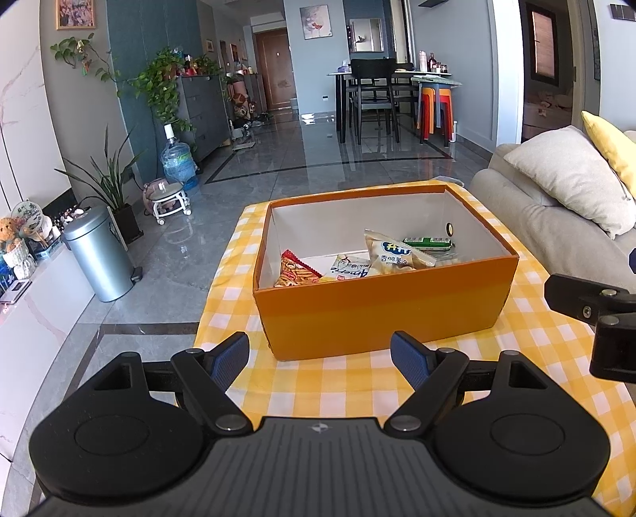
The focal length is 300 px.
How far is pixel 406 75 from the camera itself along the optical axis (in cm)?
243.0

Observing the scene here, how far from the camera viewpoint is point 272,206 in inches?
18.08

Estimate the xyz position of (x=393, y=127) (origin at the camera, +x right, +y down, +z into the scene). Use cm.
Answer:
(75.0, -143.2, 274.4)

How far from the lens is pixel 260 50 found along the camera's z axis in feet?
14.963

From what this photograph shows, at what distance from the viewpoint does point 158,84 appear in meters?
1.882

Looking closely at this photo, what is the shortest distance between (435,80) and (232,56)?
3966 millimetres

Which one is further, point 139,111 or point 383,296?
point 139,111

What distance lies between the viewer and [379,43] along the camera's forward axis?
12.741ft

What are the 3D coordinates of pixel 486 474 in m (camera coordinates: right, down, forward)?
(0.032, 0.039, 0.039)

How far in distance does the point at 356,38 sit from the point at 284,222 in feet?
16.636

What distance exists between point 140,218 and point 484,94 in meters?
2.921

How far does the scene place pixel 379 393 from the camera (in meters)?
0.303

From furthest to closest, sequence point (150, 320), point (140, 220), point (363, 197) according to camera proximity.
point (140, 220) > point (150, 320) > point (363, 197)

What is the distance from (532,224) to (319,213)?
574mm

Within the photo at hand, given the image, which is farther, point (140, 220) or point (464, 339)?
point (140, 220)

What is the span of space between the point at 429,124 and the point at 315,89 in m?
2.543

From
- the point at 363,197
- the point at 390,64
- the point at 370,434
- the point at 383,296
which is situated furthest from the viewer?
the point at 390,64

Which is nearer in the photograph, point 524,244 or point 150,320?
point 524,244

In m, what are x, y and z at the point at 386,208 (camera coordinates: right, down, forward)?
(0.109, -0.095, 0.468)

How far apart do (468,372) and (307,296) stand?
0.211 metres

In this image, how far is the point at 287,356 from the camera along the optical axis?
345 millimetres

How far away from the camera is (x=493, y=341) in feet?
1.083

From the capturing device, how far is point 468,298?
30.8 cm
